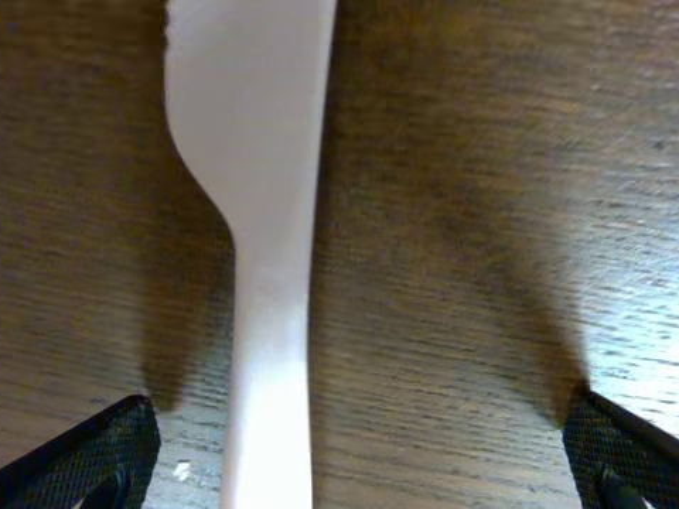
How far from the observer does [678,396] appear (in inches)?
3.48

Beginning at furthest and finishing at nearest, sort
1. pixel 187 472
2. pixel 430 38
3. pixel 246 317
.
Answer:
pixel 187 472, pixel 246 317, pixel 430 38

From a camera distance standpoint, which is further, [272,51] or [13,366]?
[13,366]

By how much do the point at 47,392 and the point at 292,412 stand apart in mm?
54

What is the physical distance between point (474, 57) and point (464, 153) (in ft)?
0.045

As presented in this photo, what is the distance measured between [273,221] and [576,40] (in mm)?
52

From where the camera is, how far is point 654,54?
6.1cm

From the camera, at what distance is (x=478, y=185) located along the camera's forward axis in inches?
2.84

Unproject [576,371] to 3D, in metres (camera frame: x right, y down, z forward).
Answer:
(0.047, 0.023, 0.088)

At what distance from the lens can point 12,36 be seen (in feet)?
0.224

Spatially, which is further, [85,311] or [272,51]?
[85,311]

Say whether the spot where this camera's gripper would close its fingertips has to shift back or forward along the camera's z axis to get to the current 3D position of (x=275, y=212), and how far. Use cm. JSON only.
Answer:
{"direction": "back", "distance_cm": 2.0}

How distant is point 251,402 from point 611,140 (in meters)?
0.079

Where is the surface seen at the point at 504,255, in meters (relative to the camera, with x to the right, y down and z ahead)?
(0.028, 0.000, 0.077)

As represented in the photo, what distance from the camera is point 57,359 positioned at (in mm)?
98

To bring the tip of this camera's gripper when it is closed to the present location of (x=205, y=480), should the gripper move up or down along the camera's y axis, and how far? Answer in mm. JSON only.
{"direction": "down", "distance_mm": 21}

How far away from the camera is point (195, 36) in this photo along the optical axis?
0.064 meters

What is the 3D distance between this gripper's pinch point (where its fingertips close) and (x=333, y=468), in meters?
0.020

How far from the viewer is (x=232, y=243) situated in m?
0.080

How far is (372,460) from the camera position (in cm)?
10.4

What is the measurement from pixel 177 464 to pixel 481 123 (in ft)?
0.332

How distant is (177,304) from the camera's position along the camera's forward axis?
8.8 centimetres

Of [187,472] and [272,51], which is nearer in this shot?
[272,51]

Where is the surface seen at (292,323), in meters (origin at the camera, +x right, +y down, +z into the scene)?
(-0.008, 0.013, 0.085)

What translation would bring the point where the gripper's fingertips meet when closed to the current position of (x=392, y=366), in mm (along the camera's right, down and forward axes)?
(6, -12, -4)

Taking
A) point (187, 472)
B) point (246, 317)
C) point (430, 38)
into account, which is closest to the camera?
point (430, 38)

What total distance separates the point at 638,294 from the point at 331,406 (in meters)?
0.063
